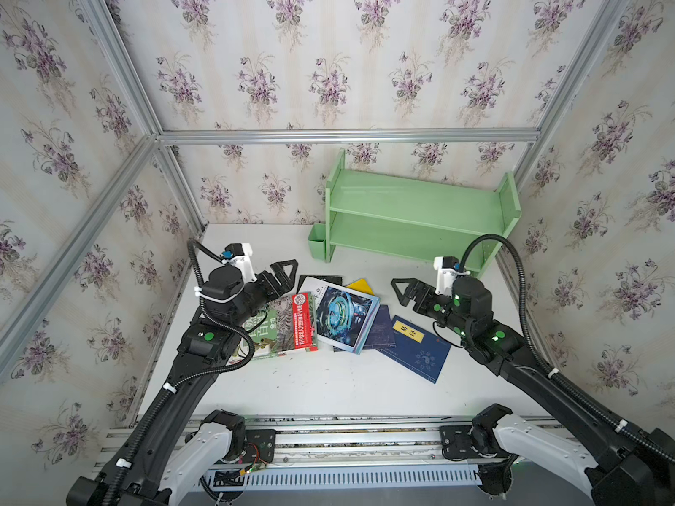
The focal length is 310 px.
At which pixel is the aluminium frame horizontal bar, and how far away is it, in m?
(287, 136), 1.018 m
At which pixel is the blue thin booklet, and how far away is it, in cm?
(425, 353), 89.2 cm
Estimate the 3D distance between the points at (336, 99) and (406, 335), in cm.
75.1
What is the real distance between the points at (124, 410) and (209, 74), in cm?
96.1
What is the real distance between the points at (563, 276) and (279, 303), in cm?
86.2
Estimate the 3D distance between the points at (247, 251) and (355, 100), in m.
0.610
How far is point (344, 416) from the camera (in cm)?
80.8
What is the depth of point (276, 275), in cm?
63.9
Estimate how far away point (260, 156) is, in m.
1.088
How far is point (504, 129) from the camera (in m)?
0.996
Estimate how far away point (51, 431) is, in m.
0.620
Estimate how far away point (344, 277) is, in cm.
106.4
